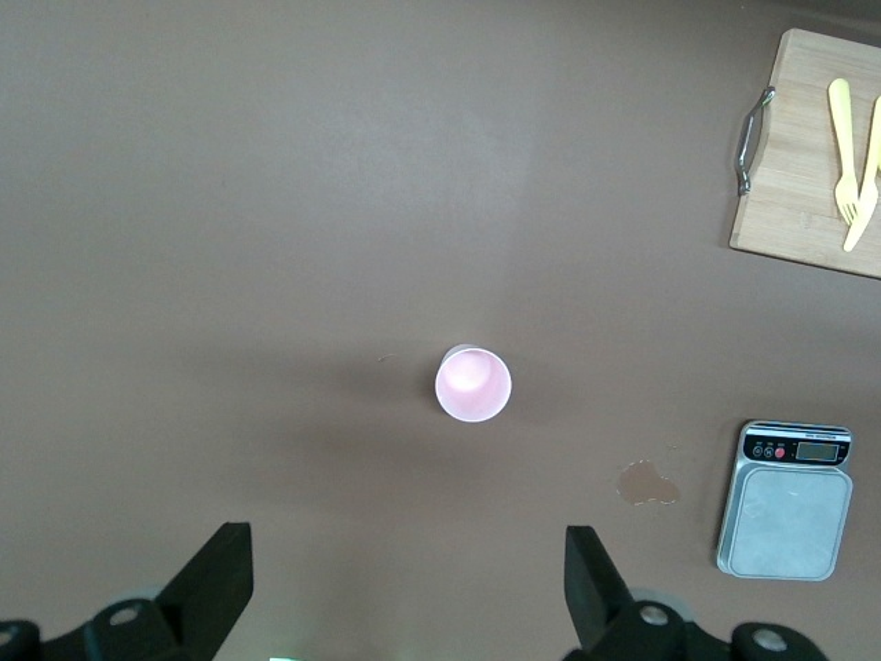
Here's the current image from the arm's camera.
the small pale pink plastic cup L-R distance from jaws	Right by 4 centimeters.
